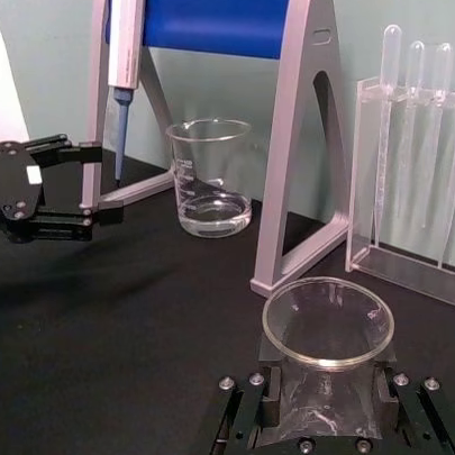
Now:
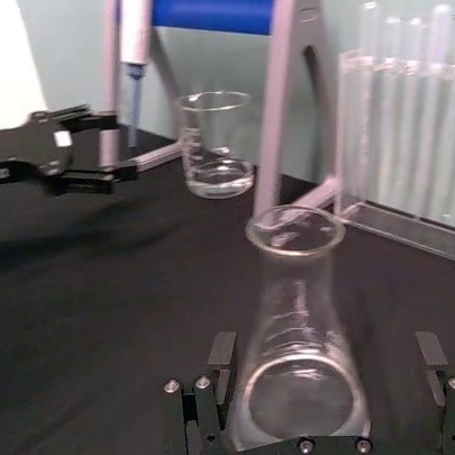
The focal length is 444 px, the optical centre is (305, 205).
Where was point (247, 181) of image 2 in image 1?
[245, 217]
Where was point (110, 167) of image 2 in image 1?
[90, 209]
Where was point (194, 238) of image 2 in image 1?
[186, 287]
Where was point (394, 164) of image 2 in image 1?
[412, 203]
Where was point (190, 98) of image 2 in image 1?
[183, 126]
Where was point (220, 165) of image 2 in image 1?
[215, 200]
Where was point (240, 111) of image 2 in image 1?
[239, 141]
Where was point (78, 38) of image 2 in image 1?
[62, 58]
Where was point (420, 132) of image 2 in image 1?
[443, 169]
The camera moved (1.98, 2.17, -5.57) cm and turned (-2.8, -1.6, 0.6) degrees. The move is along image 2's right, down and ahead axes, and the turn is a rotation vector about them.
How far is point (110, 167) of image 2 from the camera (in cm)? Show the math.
In image 1: (90, 209)
Lens distortion: small
Corrected for the turn = (90, 209) rotated by (2.8, 1.6, -0.6) degrees = (105, 190)
Shift in y = 190 − 167 = 23 px
Pixels from centre = 190 − 205 = -15 px
Depth = (focal length × move down − pixels from centre × move ahead) / shift = (444 × 2.17 − (-15) × (-5.57)) / 23 = (963.48 − 83.55) / 23 = 879.93 / 23 = 38.3 cm
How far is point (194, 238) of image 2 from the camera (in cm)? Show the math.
In image 1: (186, 287)
Lens distortion: small
Corrected for the turn = (186, 287) rotated by (2.8, 1.6, -0.6) degrees = (201, 265)
Shift in y = 265 − 238 = 27 px
Pixels from centre = 265 − 205 = 60 px
Depth = (focal length × move down − pixels from centre × move ahead) / shift = (444 × 2.17 − 60 × (-5.57)) / 27 = (963.48 − (-334.2)) / 27 = 1297.68 / 27 = 48.1 cm
